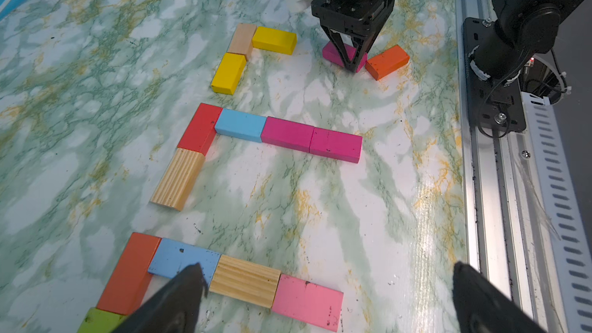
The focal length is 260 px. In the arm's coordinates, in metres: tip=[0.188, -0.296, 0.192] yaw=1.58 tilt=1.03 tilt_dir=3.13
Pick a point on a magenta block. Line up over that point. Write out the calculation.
Magenta block: at (306, 302)
Where the gripper would land: (317, 294)
Error right in the picture: about -0.009 m
Error up in the picture: about -0.006 m
Picture right, in the arm's axes = (cos(yaw), sin(yaw)) = (cos(1.58), sin(1.58)) = (-0.009, 1.000)
Picture up, in the arm's axes = (-sin(yaw), cos(yaw)) = (-1.000, -0.009)
Move = error right * picture right + error up * picture up = -0.009 * (-0.009, 1.000) + (-0.006) * (-1.000, -0.009) = (0.006, -0.009) m
Target = tip + move = (0.188, -0.296) + (0.006, -0.009) = (0.194, -0.305) m
Distance to move = sqrt(0.006^2 + (-0.009)^2) = 0.011 m
Lined up to begin with (within 0.02 m)? 0.011 < 0.02, so yes
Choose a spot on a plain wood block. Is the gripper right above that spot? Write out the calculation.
Plain wood block: at (245, 281)
Where the gripper would land: (317, 294)
Error right in the picture: about -0.067 m
Error up in the picture: about 0.010 m
Picture right, in the arm's axes = (cos(yaw), sin(yaw)) = (cos(1.58), sin(1.58)) = (-0.009, 1.000)
Picture up, in the arm's axes = (-sin(yaw), cos(yaw)) = (-1.000, -0.009)
Move = error right * picture right + error up * picture up = -0.067 * (-0.009, 1.000) + 0.010 * (-1.000, -0.009) = (-0.009, -0.067) m
Target = tip + move = (0.188, -0.296) + (-0.009, -0.067) = (0.179, -0.363) m
Distance to move = sqrt((-0.009)^2 + (-0.067)^2) = 0.068 m
Lined up (within 0.02 m)? 0.068 >= 0.02, so no
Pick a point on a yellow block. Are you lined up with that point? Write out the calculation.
Yellow block: at (270, 40)
Where the gripper would land: (317, 294)
Error right in the picture: about -0.073 m
Error up in the picture: about 0.306 m
Picture right, in the arm's axes = (cos(yaw), sin(yaw)) = (cos(1.58), sin(1.58)) = (-0.009, 1.000)
Picture up, in the arm's axes = (-sin(yaw), cos(yaw)) = (-1.000, -0.009)
Move = error right * picture right + error up * picture up = -0.073 * (-0.009, 1.000) + 0.306 * (-1.000, -0.009) = (-0.305, -0.076) m
Target = tip + move = (0.188, -0.296) + (-0.305, -0.076) = (-0.117, -0.372) m
Distance to move = sqrt((-0.305)^2 + (-0.076)^2) = 0.314 m
Lined up (within 0.02 m)? 0.314 >= 0.02, so no
